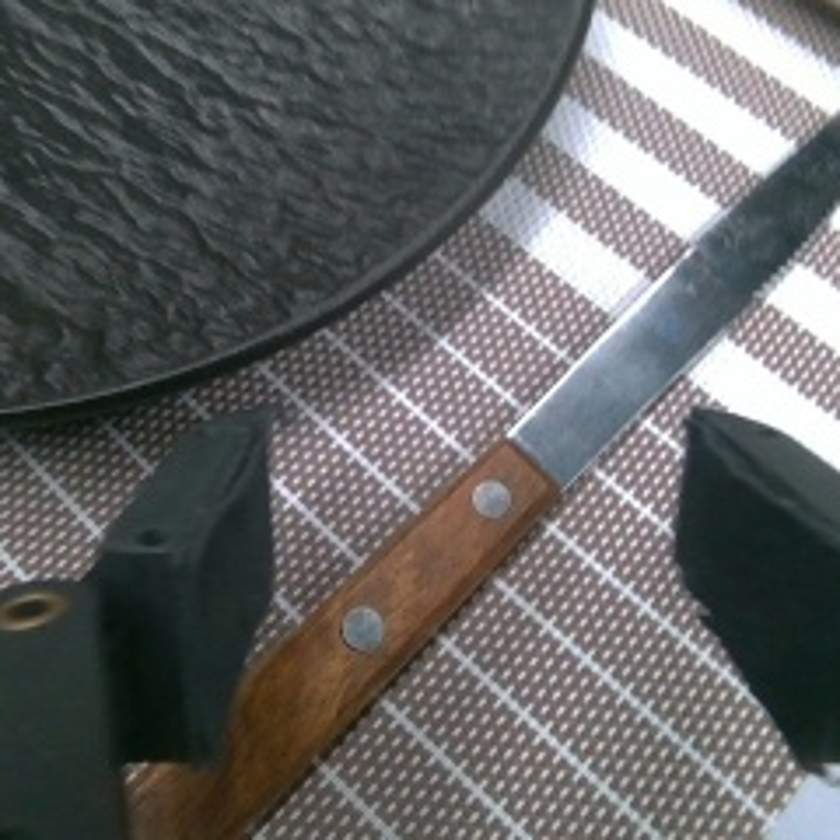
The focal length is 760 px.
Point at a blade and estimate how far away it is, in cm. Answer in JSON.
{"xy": [645, 351], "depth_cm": 13.2}
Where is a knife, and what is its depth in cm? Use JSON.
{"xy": [330, 666], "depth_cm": 11.1}
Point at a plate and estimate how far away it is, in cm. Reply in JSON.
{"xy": [15, 208], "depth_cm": 12.8}
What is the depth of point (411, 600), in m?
0.11
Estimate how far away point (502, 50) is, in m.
0.13
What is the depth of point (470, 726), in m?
0.11
